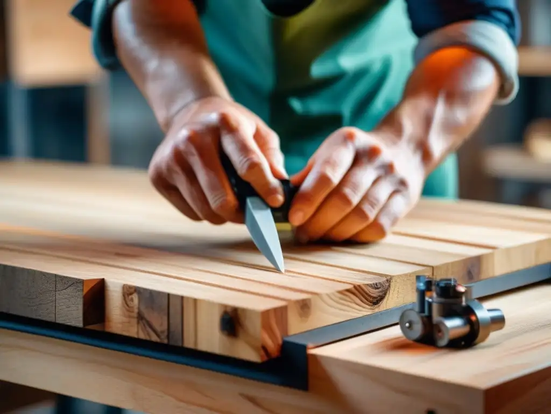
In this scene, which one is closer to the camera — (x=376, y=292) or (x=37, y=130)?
(x=376, y=292)

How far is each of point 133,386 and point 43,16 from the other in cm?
225

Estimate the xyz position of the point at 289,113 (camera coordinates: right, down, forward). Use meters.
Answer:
(0.02, -0.16, 1.42)

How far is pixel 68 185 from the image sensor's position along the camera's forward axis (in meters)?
1.46

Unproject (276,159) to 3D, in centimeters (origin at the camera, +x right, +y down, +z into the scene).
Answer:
(0, -5, 97)

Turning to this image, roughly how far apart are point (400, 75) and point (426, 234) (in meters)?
0.53

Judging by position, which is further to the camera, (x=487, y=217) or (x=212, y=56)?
(x=212, y=56)

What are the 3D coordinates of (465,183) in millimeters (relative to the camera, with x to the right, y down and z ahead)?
(679, -84, 3045)

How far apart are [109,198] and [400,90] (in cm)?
54

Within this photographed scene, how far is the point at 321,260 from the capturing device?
89 centimetres

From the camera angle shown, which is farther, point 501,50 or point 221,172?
point 501,50

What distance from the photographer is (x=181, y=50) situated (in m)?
1.16

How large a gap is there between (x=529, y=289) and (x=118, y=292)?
46 centimetres

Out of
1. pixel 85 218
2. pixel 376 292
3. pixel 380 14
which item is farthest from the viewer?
pixel 380 14

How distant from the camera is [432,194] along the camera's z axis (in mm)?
1471

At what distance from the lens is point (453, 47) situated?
1.18 metres

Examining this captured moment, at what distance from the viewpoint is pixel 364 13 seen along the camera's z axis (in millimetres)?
1375

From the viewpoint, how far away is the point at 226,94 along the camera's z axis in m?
1.10

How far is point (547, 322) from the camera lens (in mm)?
789

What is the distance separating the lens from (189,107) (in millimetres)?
1051

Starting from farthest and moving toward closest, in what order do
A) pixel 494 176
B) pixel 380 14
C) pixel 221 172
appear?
pixel 494 176
pixel 380 14
pixel 221 172

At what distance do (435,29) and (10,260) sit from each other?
27.7 inches

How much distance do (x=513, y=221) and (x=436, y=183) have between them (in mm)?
350
